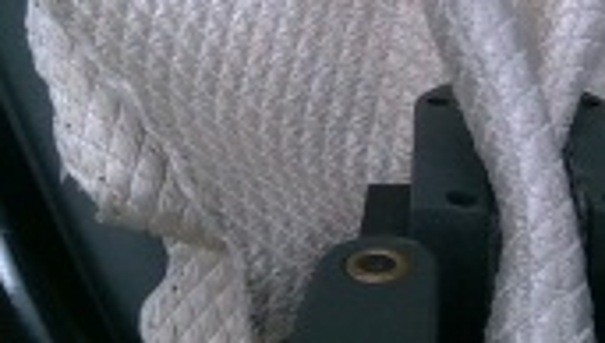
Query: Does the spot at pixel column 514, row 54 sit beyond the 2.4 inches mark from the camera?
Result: yes
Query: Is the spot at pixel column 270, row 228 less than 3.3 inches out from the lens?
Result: no
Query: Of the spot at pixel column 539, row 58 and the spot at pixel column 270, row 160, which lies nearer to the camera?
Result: spot at pixel column 539, row 58
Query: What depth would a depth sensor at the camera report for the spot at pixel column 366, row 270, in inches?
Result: 3.0
